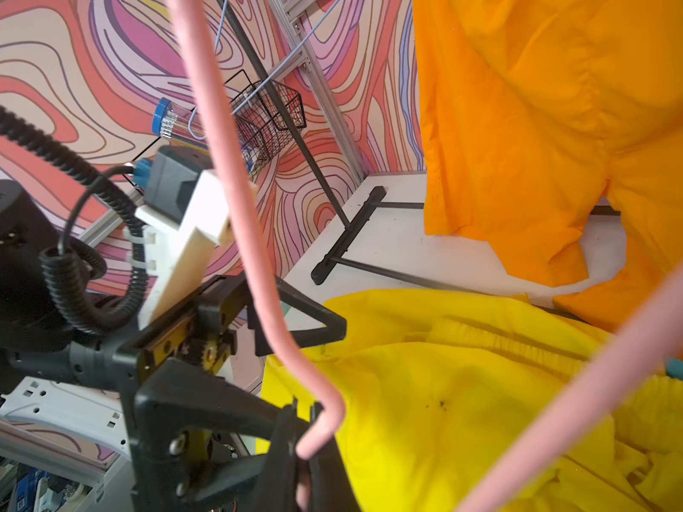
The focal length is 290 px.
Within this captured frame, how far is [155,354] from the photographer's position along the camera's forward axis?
0.131 metres

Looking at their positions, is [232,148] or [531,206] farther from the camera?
[531,206]

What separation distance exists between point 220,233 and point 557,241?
0.479m

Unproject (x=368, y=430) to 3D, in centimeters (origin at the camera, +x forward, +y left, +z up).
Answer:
(26.7, -2.2, -14.9)

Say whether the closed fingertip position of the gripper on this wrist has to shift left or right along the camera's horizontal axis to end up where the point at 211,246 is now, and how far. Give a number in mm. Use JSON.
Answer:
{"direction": "left", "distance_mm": 64}

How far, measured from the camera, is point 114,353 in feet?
0.404

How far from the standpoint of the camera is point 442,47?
38.2 centimetres

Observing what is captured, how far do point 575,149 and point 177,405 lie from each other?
0.397m

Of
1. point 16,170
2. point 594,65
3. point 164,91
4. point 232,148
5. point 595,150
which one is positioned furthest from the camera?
point 164,91

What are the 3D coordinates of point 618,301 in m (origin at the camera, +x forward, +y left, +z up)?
(0.358, -0.301, -0.047)

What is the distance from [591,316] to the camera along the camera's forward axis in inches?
14.67

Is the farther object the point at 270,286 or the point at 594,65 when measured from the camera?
the point at 594,65

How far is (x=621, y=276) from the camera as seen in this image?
1.239ft

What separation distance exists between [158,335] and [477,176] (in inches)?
18.50

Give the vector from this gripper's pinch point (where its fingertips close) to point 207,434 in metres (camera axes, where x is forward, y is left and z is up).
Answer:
(0.048, 0.059, -0.036)

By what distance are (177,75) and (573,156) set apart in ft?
2.295

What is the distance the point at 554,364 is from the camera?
0.259 metres

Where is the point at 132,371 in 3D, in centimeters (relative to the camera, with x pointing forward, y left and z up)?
(12.1, 9.7, -5.0)

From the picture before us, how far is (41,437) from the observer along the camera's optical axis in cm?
51.1

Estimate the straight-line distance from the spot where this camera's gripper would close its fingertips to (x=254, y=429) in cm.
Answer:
3.9

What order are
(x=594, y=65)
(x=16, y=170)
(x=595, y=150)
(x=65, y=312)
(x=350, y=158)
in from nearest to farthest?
(x=65, y=312) < (x=594, y=65) < (x=595, y=150) < (x=16, y=170) < (x=350, y=158)

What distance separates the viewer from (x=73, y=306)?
0.112 metres

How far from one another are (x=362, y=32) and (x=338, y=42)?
0.072 metres

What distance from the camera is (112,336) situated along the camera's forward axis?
13.2 cm

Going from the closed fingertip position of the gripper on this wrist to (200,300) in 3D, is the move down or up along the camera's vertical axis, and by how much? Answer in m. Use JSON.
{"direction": "up", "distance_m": 0.025}

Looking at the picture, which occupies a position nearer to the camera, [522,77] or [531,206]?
[522,77]
